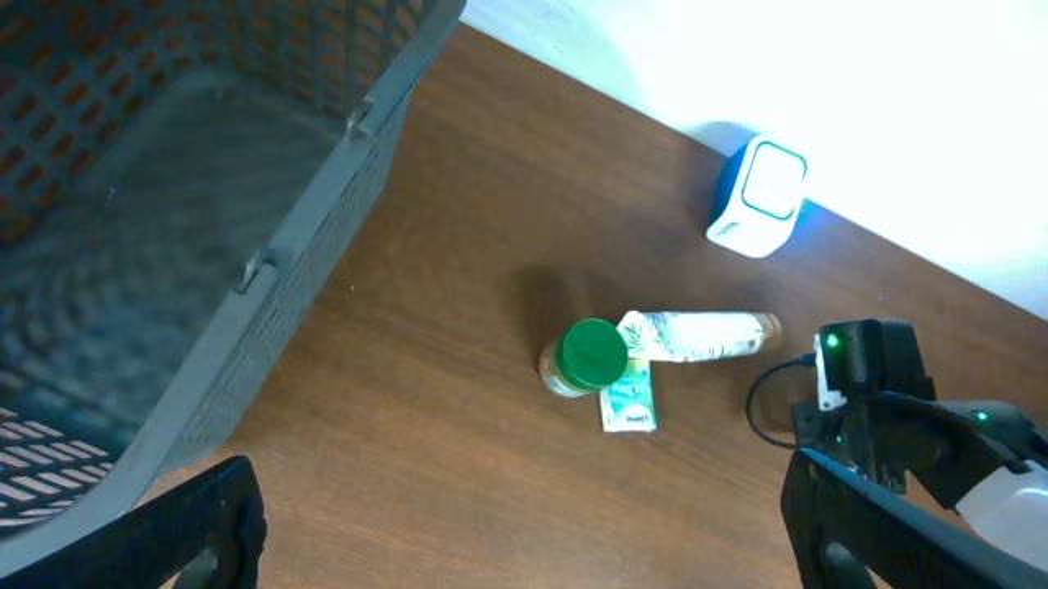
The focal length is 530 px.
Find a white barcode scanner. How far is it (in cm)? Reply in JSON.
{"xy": [758, 197], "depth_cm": 63.8}
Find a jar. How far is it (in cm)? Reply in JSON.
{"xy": [583, 357], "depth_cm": 50.1}
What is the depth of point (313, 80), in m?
0.531
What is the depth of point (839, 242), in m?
0.745
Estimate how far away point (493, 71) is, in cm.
67.5
